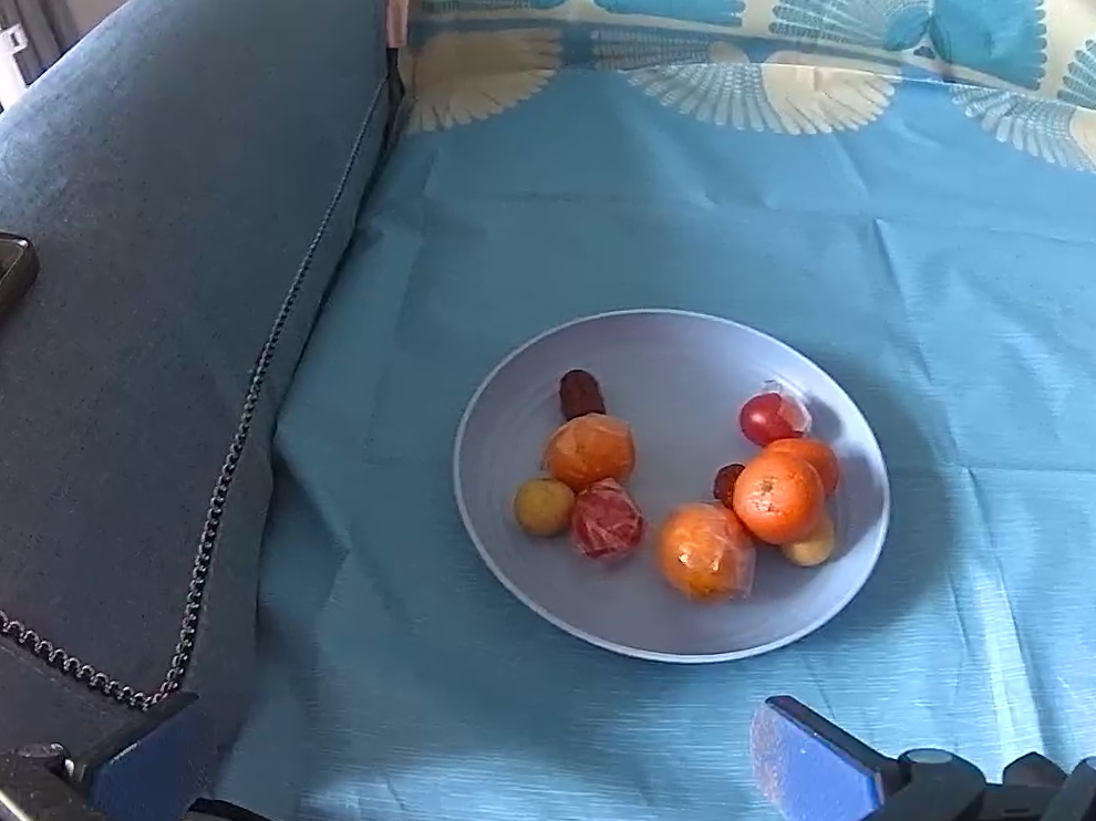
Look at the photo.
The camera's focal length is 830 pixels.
In camera coordinates, the pale plate at [680, 375] has a depth of 40.7cm.
The small golden-brown round fruit at [588, 450] is roughly 3.0cm across.
The small golden-brown round fruit at [588, 450] lies at roughly 35.9cm from the camera.
The overall length of the small golden-brown round fruit at [588, 450] works out to 4.2cm.
